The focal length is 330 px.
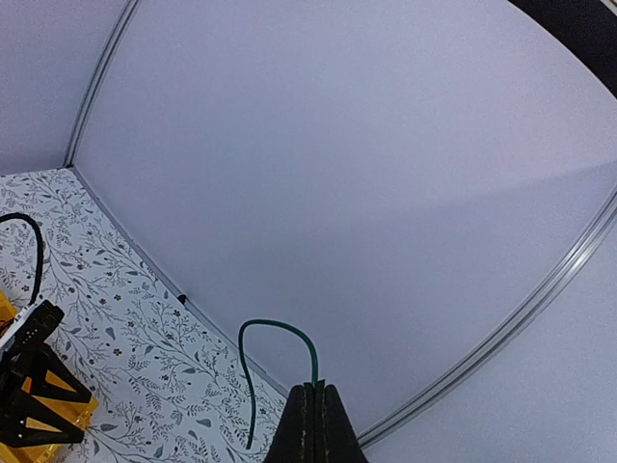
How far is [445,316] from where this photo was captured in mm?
577

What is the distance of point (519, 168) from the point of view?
0.484m

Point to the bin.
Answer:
[43, 424]

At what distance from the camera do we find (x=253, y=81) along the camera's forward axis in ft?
2.022

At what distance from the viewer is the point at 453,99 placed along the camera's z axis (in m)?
0.500

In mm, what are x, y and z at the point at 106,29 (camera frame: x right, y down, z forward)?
(-571, -560, 682)

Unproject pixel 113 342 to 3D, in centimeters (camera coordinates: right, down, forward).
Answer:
(-38.8, 22.5, 54.4)

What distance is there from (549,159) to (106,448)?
887 millimetres

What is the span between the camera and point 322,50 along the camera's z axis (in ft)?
1.830

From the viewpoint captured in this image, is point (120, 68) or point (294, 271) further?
point (120, 68)

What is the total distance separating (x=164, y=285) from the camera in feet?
2.473

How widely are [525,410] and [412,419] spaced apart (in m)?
0.317

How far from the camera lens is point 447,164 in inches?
20.74

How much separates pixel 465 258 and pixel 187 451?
60.6 cm

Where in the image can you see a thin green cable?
[272, 322]

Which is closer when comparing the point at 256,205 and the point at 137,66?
the point at 256,205

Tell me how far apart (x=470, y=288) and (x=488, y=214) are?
0.141 meters

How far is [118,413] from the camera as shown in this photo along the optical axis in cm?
43.9
